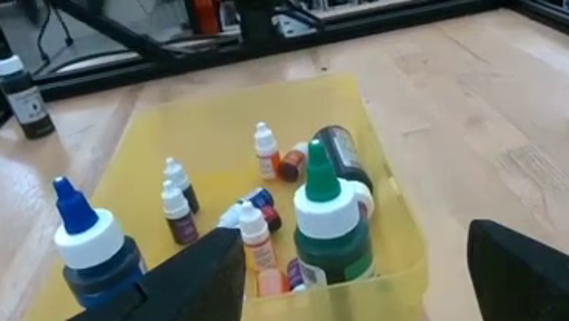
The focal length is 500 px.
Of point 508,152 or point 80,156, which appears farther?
point 80,156

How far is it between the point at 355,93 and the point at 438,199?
10.2 centimetres

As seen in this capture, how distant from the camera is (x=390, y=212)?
11.11 inches

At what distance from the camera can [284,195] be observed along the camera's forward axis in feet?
1.309

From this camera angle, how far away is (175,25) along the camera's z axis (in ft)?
7.934

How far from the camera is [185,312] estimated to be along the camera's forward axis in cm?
6.8

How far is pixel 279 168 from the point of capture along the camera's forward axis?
1.344ft

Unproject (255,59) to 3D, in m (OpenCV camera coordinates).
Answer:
(-0.040, -0.143, 0.711)

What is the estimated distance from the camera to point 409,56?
0.609 metres

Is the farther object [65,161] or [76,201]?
[65,161]

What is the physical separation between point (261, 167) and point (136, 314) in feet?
1.156

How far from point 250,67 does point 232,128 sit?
281mm

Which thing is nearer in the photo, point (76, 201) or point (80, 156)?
point (76, 201)

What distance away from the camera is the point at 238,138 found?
1.411 feet

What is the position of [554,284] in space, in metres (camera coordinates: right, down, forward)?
(0.040, 0.019, 0.072)

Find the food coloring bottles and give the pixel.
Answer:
[262,221]

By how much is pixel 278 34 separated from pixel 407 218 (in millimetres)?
514

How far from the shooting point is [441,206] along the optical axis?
348 millimetres
